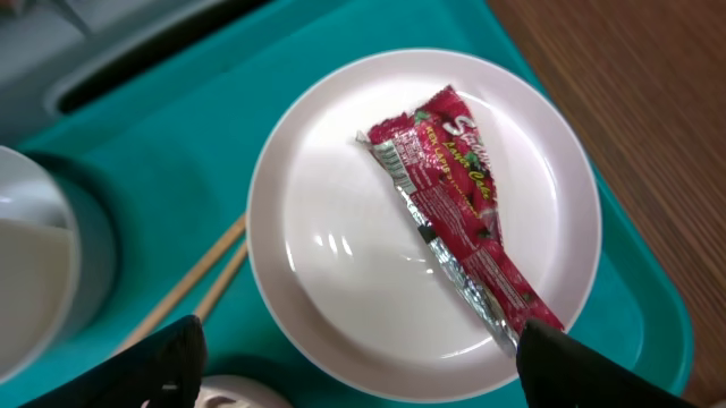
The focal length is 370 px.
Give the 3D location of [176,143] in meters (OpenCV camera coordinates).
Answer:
(-0.113, -0.037, 0.226)

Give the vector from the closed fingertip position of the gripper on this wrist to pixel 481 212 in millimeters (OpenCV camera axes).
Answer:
(61, -30, 89)

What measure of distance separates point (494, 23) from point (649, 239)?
156mm

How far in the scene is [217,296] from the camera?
0.703 feet

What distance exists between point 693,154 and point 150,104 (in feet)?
1.080

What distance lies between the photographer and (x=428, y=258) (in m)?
0.211

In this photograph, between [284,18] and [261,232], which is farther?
[284,18]

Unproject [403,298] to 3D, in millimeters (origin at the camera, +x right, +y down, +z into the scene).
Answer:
(25, 55, 209)

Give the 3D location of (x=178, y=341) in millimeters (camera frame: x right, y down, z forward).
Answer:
(-41, 31, 82)

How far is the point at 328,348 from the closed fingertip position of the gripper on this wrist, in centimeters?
11.1

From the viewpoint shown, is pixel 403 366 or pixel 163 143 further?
pixel 163 143

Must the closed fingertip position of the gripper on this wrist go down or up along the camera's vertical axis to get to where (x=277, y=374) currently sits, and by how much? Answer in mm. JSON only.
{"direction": "down", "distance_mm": 64}

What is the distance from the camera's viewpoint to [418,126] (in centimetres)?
18.8

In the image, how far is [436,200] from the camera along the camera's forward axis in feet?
0.606

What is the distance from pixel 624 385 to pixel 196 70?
243 mm

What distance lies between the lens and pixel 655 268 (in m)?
0.199

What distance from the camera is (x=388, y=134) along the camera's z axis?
191mm

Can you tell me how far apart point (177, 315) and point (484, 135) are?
8.26 inches

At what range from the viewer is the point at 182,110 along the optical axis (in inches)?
8.98

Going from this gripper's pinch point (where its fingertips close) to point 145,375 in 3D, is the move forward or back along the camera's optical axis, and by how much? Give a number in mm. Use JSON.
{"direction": "back", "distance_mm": 25}

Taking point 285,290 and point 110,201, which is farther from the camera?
point 110,201

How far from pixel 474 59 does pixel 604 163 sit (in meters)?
0.101

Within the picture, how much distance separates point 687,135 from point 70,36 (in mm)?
342

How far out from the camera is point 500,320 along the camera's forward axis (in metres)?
0.173

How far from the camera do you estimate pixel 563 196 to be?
207 mm
